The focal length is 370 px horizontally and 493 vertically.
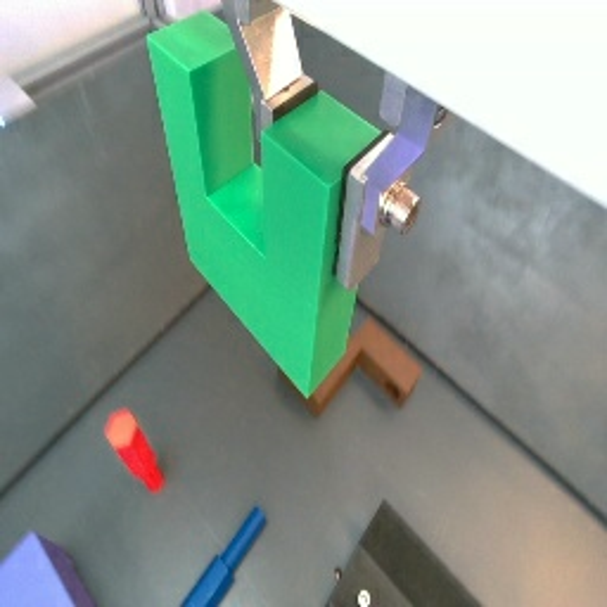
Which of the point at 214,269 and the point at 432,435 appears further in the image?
the point at 432,435

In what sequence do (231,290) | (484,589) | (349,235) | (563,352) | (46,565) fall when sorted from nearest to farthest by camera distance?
1. (349,235)
2. (231,290)
3. (46,565)
4. (484,589)
5. (563,352)

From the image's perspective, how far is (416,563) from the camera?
314 millimetres

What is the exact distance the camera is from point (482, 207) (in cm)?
36.4

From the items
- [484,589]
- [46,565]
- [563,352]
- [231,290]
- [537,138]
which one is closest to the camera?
[537,138]

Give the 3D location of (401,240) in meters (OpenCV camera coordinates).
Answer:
(0.122, -0.057, 0.430)

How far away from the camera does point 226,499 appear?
1.166 ft

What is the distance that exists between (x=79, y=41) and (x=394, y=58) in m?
0.394

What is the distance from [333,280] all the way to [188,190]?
92mm

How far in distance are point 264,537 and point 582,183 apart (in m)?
0.341

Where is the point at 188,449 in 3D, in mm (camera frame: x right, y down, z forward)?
(-109, 109, 375)

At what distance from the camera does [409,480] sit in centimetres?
37.3

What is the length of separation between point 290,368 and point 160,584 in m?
0.235

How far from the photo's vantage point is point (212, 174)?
0.586 feet

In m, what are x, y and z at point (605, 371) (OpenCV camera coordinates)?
(0.288, 0.045, 0.342)

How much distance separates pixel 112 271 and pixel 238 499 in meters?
0.216

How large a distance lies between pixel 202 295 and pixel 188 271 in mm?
30

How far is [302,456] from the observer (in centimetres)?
37.8

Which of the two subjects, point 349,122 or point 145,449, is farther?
point 145,449

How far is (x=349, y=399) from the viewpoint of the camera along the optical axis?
40.9 centimetres

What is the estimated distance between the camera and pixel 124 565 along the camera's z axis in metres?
0.326

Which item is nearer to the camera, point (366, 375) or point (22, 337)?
point (22, 337)

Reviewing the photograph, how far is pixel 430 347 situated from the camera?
42.9cm
